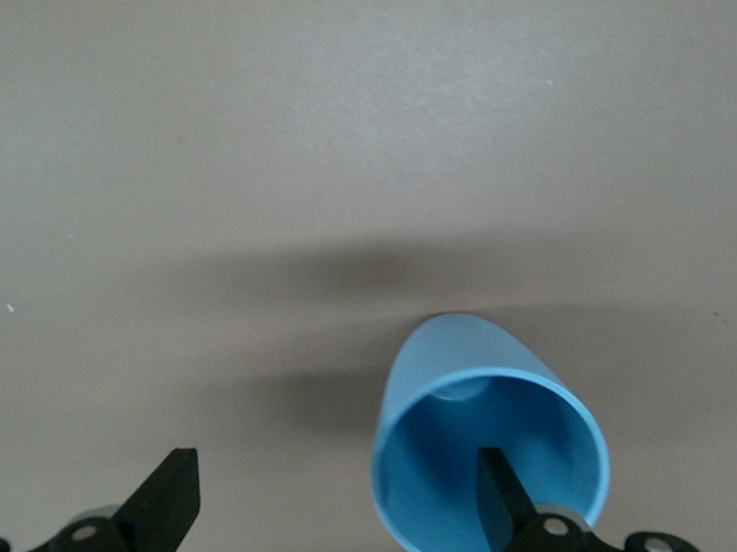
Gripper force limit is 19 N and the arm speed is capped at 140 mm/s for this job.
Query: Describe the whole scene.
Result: A plain, light blue cup is on a smooth greyish surface with its open end facing the camera. Two black gripper fingers come in from the bottom, and the right one overlaps the cup's opening. Soft shadows fall across the surface, which has a few tiny specks and is otherwise bare.
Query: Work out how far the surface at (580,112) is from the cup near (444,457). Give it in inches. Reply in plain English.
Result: About 6.6 in, straight-line.
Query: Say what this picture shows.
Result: A blue cup lies on a plain grey surface, with two black gripper fingers at the bottom edge of the view.
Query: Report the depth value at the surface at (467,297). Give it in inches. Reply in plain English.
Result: Roughly 9.4 in from the viewpoint.
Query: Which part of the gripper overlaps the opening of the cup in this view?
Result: The right finger
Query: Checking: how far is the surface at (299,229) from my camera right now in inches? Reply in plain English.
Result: About 9.2 in from the camera.
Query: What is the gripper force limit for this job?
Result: 19 N
